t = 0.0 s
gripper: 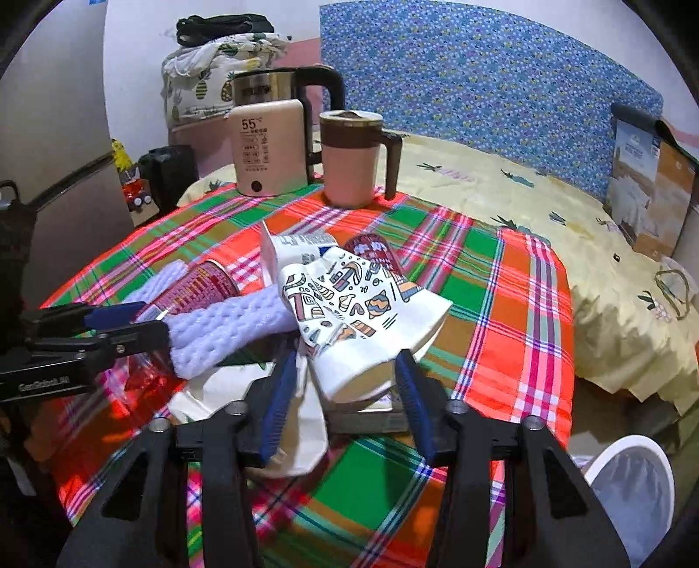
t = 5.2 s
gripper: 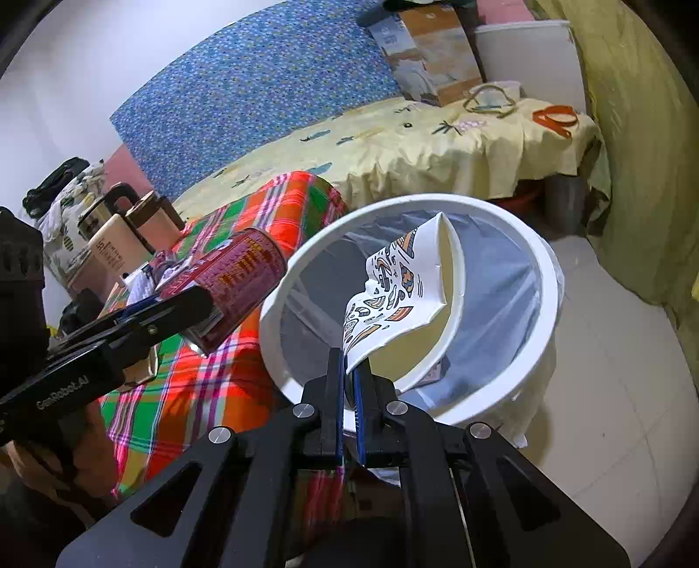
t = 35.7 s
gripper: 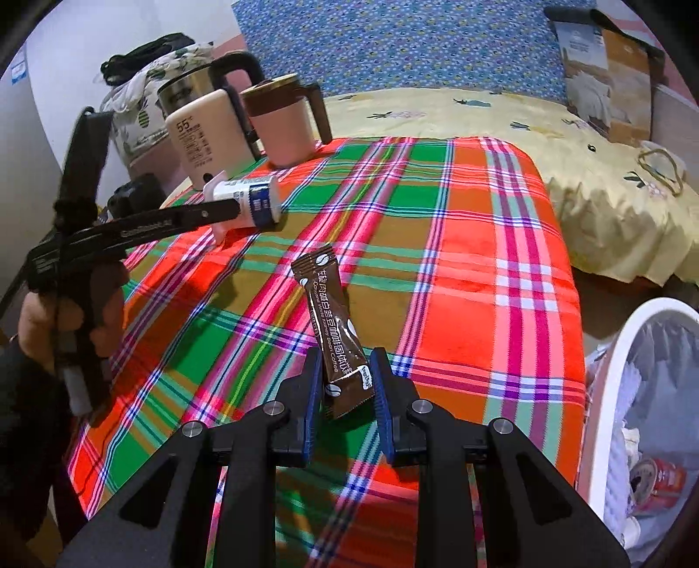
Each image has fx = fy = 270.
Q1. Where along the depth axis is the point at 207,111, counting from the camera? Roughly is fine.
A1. The distance from the camera to the point at 207,111 is 31 centimeters.

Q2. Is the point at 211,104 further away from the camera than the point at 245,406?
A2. yes

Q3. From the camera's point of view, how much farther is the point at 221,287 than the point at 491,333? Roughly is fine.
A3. The depth gap between the point at 491,333 and the farther point at 221,287 is 8 centimeters.

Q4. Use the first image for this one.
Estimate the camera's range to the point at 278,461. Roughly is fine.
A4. The point at 278,461 appears at a camera distance of 10 centimeters.

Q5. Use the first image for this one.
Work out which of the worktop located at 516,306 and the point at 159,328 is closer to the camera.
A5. Of the worktop located at 516,306 and the point at 159,328, the shallower in depth is the point at 159,328.

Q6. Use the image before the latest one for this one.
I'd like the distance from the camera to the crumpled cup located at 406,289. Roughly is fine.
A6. The distance from the camera to the crumpled cup located at 406,289 is 13 centimeters.

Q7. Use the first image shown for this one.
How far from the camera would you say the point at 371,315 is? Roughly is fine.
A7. The distance between the lens and the point at 371,315 is 14 centimeters.

